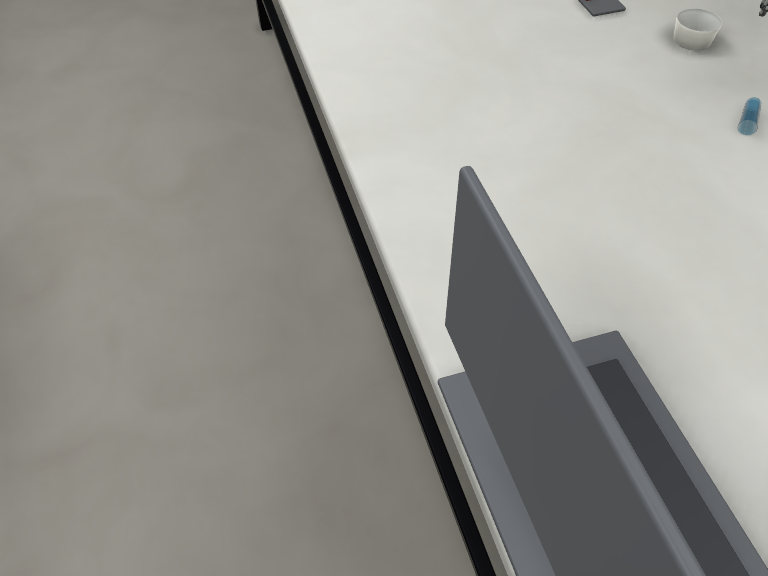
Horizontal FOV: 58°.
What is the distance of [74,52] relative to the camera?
2.94m

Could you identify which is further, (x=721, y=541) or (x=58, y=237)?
(x=58, y=237)

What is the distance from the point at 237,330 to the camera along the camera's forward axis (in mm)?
2029

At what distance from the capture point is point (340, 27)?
5.497 ft

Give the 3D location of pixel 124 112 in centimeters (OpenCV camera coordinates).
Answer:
(-99.6, -67.4, 267.7)

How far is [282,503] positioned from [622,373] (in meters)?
0.98

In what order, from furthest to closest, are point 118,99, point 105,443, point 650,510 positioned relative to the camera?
1. point 118,99
2. point 105,443
3. point 650,510

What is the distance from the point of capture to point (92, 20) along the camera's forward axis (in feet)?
10.14

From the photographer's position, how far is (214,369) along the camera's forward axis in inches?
76.62

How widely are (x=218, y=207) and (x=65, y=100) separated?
914 millimetres

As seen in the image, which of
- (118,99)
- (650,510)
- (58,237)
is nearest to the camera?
(650,510)

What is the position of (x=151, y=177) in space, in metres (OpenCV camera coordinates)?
(-0.815, -0.387, 2.444)

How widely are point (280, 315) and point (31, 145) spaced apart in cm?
126.3

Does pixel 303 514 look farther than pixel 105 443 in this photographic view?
No

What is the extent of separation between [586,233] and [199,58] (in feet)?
7.14

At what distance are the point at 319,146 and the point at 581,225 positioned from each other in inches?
45.70

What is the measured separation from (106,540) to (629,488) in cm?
148.7

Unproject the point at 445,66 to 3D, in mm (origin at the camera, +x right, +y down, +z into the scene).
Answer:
(138, -499, 1570)

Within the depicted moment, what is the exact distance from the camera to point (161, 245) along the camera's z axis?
2242 millimetres

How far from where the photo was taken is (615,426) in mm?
528

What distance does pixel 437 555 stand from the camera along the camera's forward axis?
1.62 metres

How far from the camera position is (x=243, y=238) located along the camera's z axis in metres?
2.26

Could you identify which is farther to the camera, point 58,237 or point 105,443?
point 58,237
